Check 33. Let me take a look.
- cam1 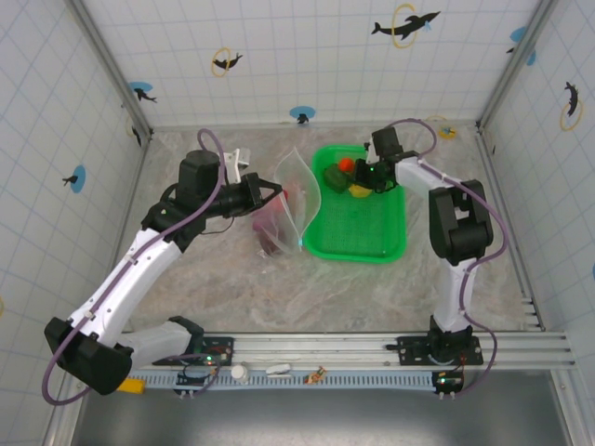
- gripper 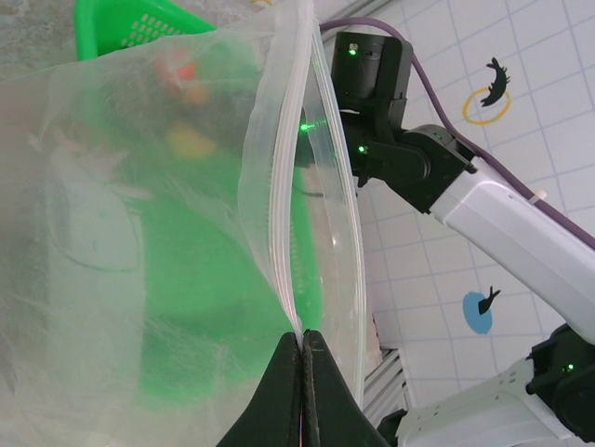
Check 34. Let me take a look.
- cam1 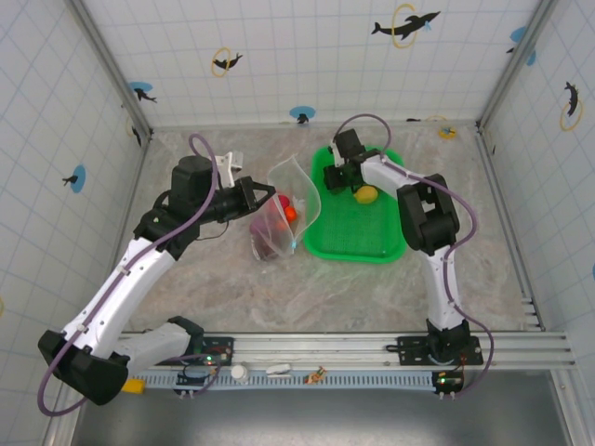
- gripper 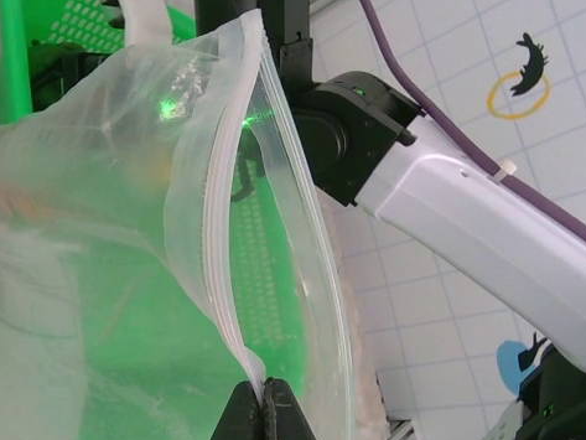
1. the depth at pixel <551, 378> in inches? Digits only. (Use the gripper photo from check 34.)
13.3
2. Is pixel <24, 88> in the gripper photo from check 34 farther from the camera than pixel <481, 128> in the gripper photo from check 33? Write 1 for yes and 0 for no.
0
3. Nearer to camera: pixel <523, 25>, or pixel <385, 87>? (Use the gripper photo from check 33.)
pixel <385, 87>
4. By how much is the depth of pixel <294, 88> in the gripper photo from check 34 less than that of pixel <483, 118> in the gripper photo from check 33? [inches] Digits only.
14.3
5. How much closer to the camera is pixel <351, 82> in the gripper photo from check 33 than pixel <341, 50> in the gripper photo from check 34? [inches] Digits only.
21.5
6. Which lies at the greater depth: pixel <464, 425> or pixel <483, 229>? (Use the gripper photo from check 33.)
pixel <464, 425>
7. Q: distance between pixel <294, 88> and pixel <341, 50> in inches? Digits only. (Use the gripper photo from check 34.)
23.6
